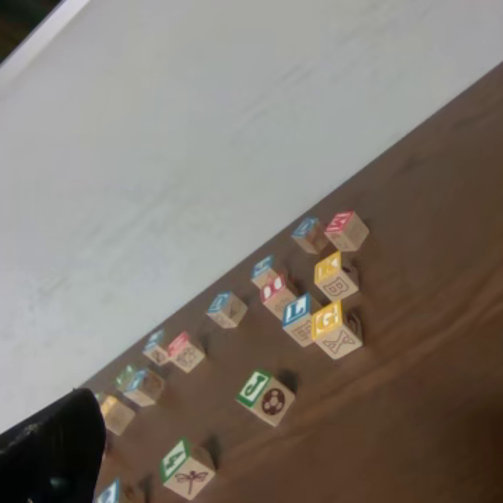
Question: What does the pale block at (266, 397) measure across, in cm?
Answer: I'd put it at 3.9 centimeters.

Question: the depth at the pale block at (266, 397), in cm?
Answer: It's about 36.1 centimeters away.

